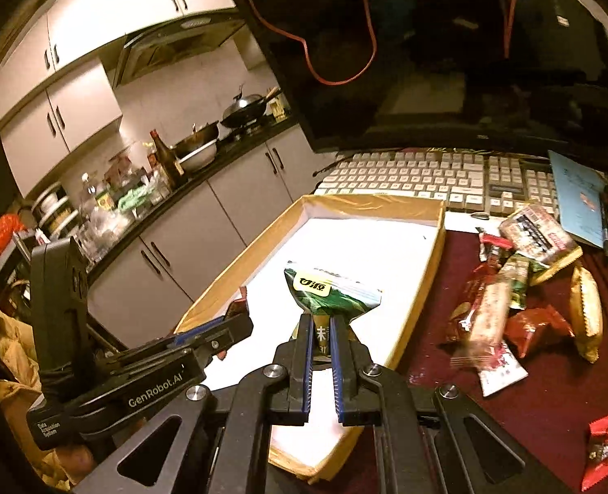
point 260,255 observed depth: 35.8 cm
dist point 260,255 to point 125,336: 88.7 cm
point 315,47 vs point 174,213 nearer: Point 315,47
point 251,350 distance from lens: 24.1 cm
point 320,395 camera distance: 18.1 cm
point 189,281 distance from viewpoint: 101.0 cm
